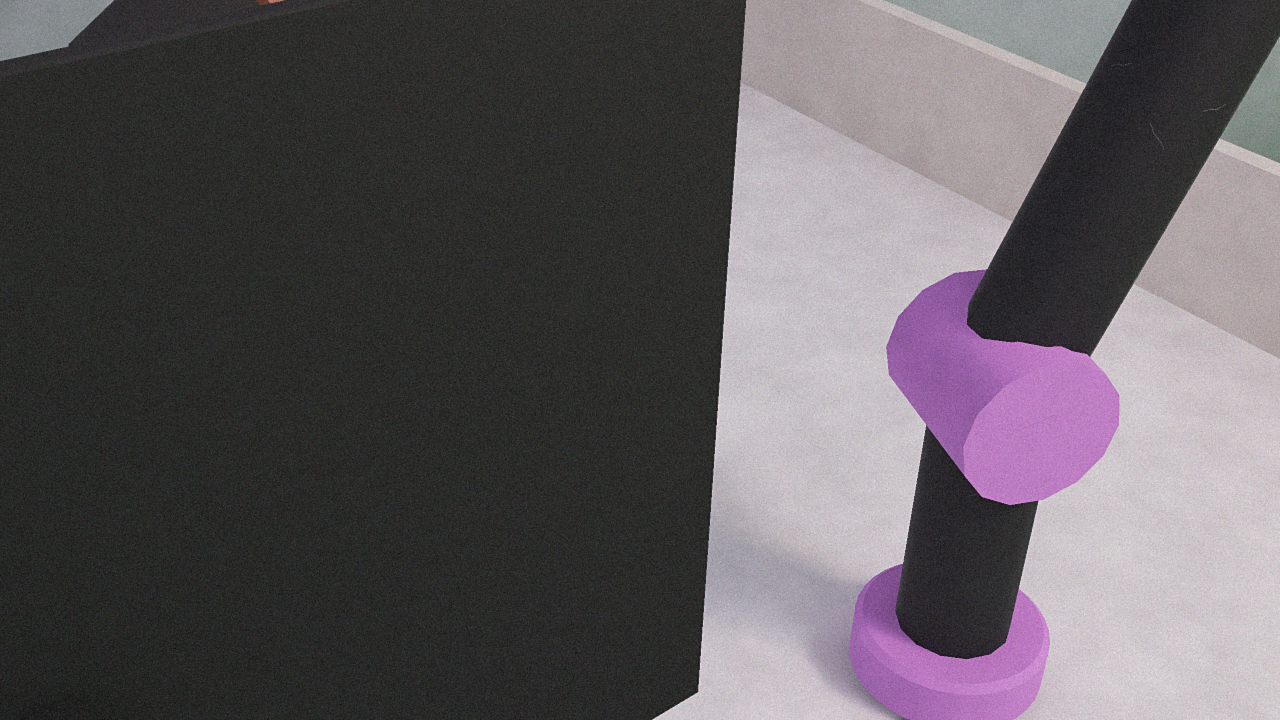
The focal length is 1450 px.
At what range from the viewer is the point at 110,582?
1.313 ft

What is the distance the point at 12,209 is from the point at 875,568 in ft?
2.105

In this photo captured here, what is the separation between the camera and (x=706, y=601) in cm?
85.6

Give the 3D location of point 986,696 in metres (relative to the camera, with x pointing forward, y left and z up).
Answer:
(0.759, -0.181, -0.176)

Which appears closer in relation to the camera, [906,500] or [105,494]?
[105,494]

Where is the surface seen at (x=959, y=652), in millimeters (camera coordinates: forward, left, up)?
(771, -170, -155)

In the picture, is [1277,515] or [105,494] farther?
[1277,515]

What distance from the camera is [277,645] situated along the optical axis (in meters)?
0.452

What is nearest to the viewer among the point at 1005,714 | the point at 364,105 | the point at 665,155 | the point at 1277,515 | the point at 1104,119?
the point at 364,105

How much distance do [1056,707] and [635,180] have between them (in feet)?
1.550

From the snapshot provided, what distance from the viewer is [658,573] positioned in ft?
1.860

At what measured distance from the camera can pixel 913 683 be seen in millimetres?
764

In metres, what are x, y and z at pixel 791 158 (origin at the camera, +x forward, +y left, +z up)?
(1.371, -0.143, 0.190)

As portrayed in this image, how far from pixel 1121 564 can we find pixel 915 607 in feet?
0.633

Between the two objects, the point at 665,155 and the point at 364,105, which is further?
the point at 665,155

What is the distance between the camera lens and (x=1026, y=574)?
0.884m

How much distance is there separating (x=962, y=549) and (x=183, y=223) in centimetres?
48.0

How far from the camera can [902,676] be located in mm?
767

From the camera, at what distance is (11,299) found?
345 millimetres

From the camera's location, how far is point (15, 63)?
32.5 centimetres

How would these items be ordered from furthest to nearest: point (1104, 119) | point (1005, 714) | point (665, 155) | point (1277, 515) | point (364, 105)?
point (1277, 515), point (1005, 714), point (1104, 119), point (665, 155), point (364, 105)

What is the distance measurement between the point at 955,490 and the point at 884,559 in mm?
182

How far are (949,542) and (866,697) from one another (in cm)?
11.4
